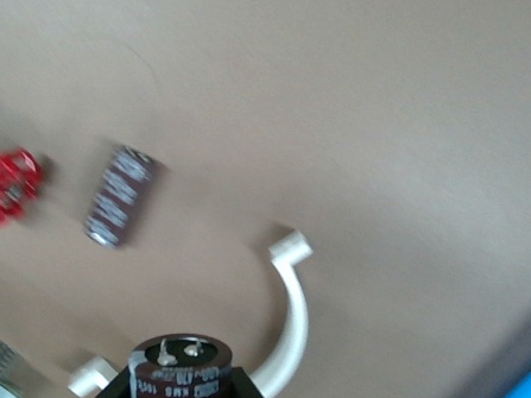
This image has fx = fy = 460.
### If the photo is flipped horizontally, on which side of the red handwheel would the dark striped electrolytic capacitor at (178, 372) appear: left or right?
A) left
B) right
A

### If the arm was aimed at the red handwheel but stopped at the dark striped electrolytic capacitor at (178, 372), on which side of its target did it miss, right or left?
A) right
B) left
A

### Suppose the image were accidentally flipped top-to-bottom. On which side of centre would the dark brown electrolytic capacitor at (131, 171) then be, left or right?
A) left
B) right
A

### To move the dark brown electrolytic capacitor at (131, 171) to the centre of the picture, should it be slid right or left?
A) left
B) right
B

### When rendering a z-buffer whose values increase with distance from the camera, which has the smaller value, the red handwheel or the dark striped electrolytic capacitor at (178, 372)?
A) the dark striped electrolytic capacitor
B) the red handwheel
A

